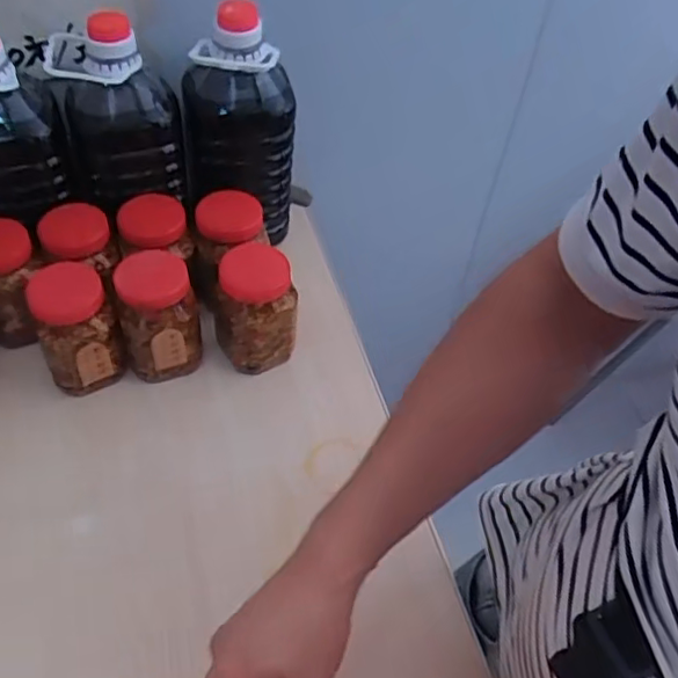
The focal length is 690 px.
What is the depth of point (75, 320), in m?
0.658
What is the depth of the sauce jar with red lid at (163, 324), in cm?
71.2
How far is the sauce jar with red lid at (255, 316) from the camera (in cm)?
71.3
